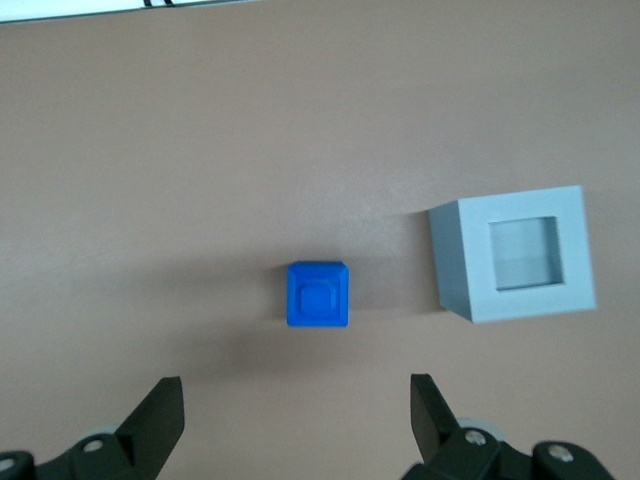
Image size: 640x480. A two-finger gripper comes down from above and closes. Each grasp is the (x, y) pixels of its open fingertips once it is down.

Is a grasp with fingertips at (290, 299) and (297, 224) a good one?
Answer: No

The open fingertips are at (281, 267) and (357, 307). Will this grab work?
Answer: Yes

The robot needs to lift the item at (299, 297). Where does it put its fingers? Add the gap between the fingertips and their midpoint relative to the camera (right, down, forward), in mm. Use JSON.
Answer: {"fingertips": [[277, 291], [360, 292]], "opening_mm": 65, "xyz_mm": [-4, 41, 305]}

